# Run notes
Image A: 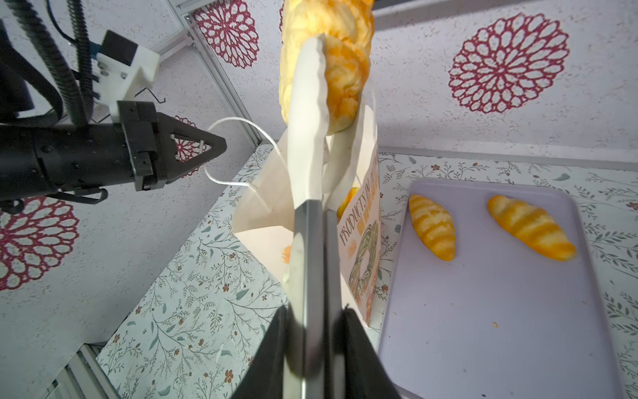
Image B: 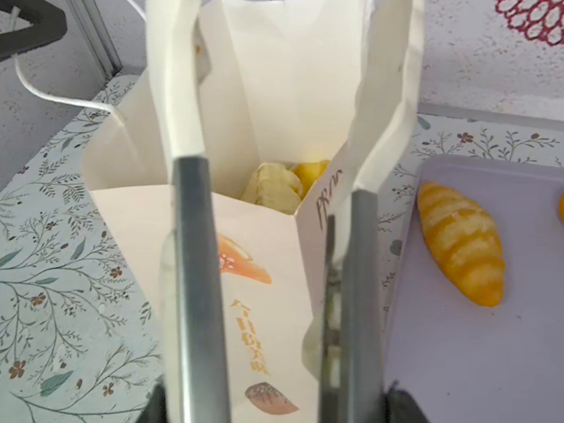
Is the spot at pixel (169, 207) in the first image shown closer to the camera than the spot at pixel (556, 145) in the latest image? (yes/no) no
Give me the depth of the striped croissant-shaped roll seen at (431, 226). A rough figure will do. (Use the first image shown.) roughly 40 cm
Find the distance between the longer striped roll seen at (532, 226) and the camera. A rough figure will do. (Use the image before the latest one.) roughly 36 cm
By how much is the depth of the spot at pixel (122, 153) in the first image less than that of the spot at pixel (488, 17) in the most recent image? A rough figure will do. 34 cm
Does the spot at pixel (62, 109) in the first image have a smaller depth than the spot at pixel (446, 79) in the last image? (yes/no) yes
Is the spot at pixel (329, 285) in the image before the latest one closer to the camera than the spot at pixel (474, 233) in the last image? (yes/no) yes
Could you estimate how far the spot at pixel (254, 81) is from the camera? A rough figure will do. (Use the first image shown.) roughly 70 cm
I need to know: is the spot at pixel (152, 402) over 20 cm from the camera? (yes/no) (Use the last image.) no
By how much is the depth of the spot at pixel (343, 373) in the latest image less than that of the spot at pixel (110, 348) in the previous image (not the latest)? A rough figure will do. 43 cm
